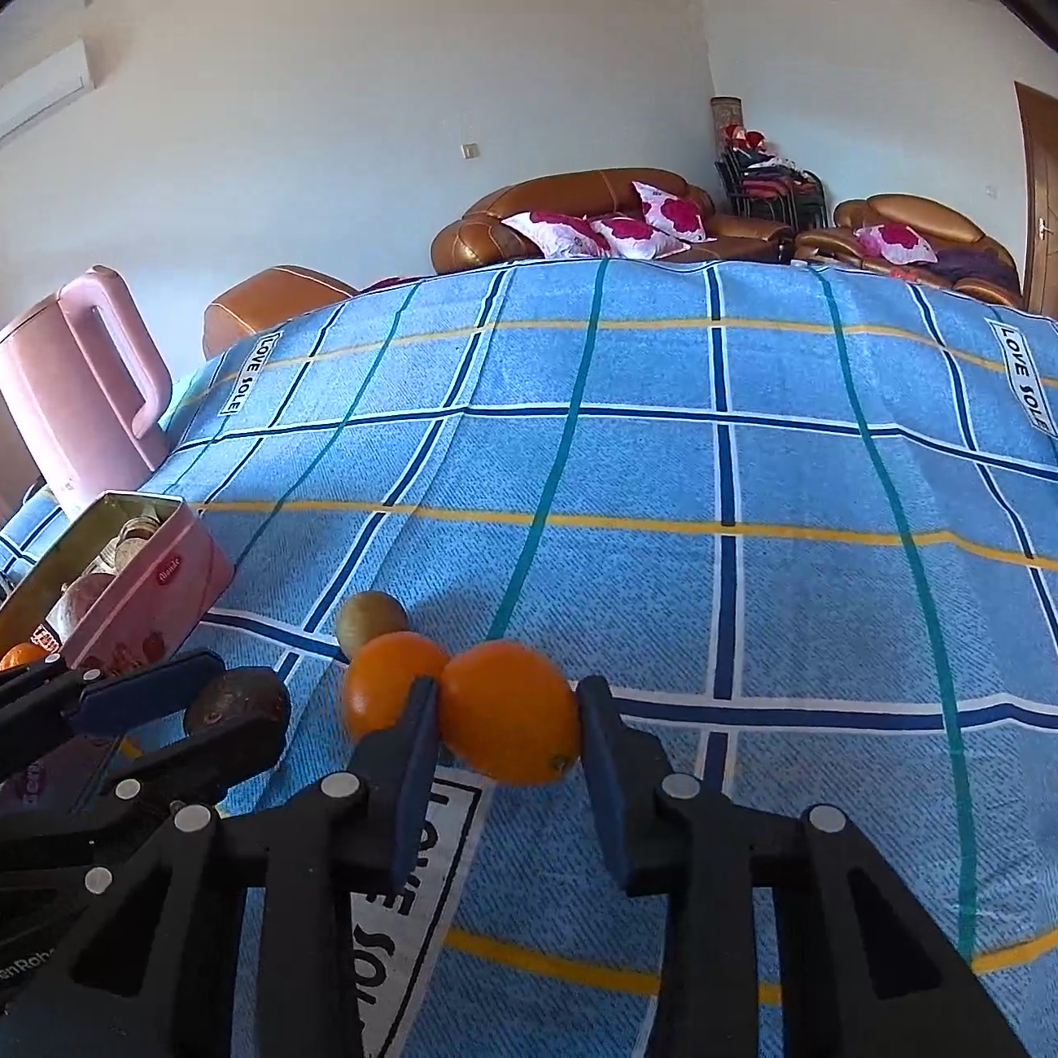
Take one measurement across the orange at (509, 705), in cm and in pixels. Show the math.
Real size ≈ 3.4 cm
Edges: (509, 640), (509, 782)
Size in pixels = 782 − 640 = 142 px
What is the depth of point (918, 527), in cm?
15.3
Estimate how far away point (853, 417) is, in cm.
20.7
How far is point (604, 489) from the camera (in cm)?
21.3
